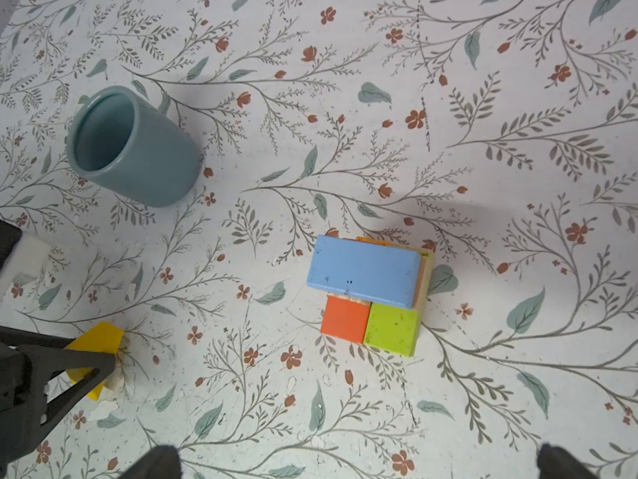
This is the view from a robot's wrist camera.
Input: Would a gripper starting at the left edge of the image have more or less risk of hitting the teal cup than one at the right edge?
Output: more
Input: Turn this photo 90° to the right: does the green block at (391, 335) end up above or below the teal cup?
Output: below
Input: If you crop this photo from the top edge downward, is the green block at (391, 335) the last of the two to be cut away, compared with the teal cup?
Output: yes
